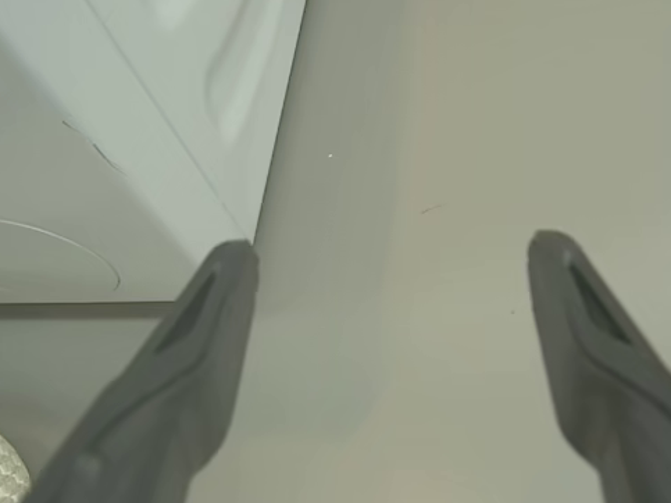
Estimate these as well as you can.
### Which has the larger distance to the camera, the spot at (496, 361) or the spot at (653, 438)? Tell me briefly.
The spot at (496, 361).

### Where along the depth axis is the spot at (416, 217), counting from the camera? Tell me briefly.
The camera is 19in from the spot at (416, 217).

### Which is nearest the camera out of the spot at (295, 223) and the spot at (64, 103)? Tell me briefly.
The spot at (64, 103) is nearer the lens.

### So how far away from us is the spot at (385, 336) in this picture? Tell me briefly.
About 17in.

### Find the depth of the spot at (425, 316). Tell me briefly.
Looks like 17in.

### Calculate the distance from the spot at (416, 217) to the spot at (64, 103). Tell me briefly.
Estimated: 10in.

